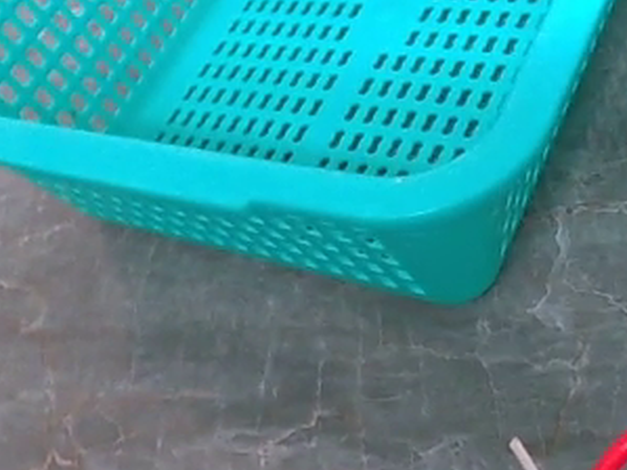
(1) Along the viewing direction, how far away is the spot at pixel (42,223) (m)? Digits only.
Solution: 0.384
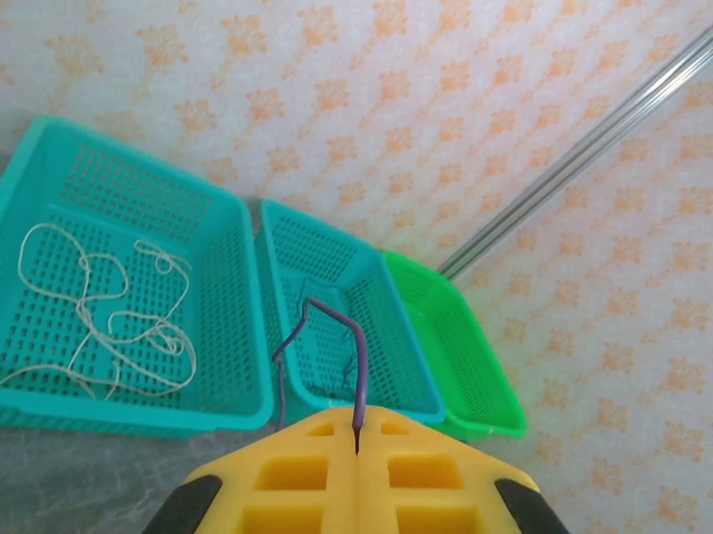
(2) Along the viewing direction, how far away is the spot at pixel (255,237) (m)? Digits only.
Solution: 0.712
